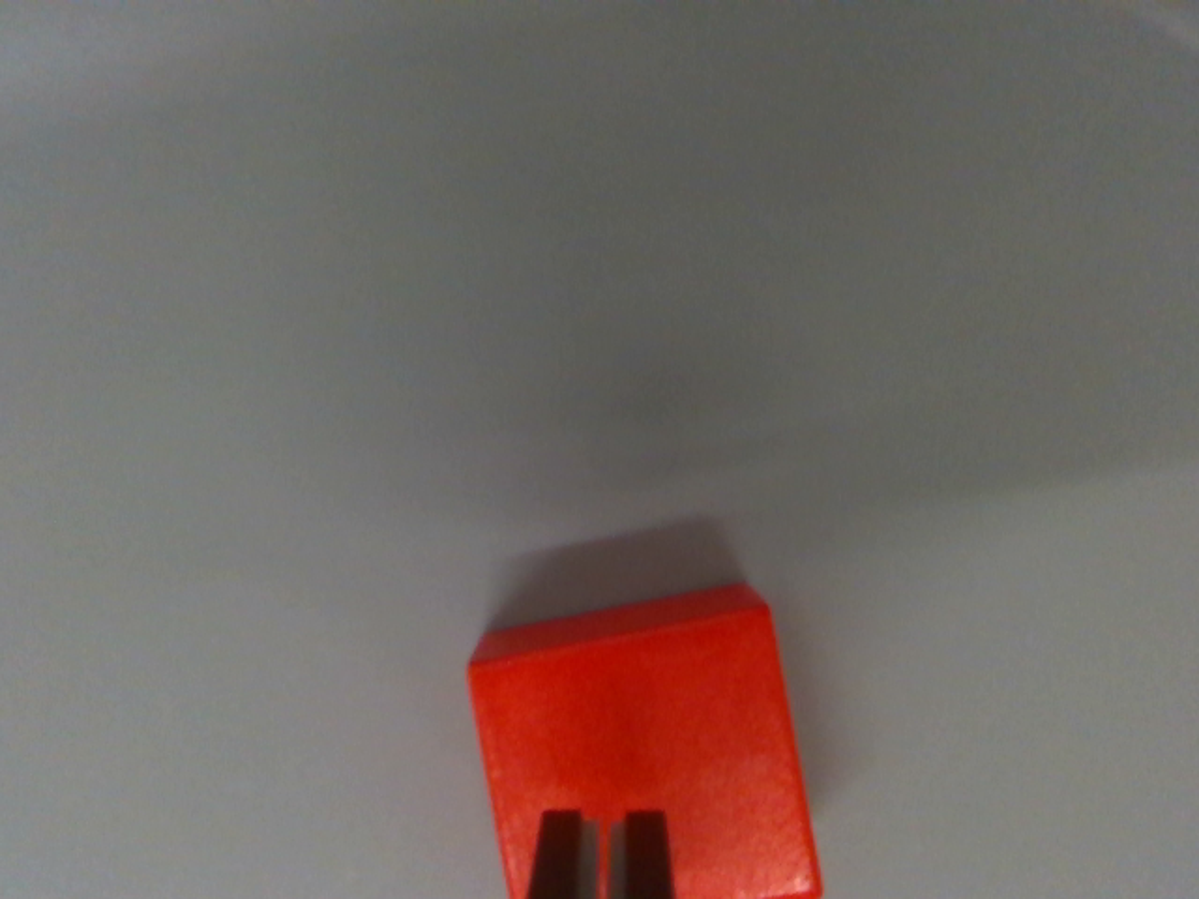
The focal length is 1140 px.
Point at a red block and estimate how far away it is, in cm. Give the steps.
Location: (622, 710)
Edge pixels: (492, 794), (794, 738)
Size in pixels = √((794 − 492)² + (794 − 738)²) = 307 px
Actual size ≈ 4.5 cm
Depth = focal length × actual size / size in pixels = 1140 × 4.5 / 307 = 16.7 cm
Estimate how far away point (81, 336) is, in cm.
18.0
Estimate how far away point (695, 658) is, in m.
0.166
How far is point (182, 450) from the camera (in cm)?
18.1
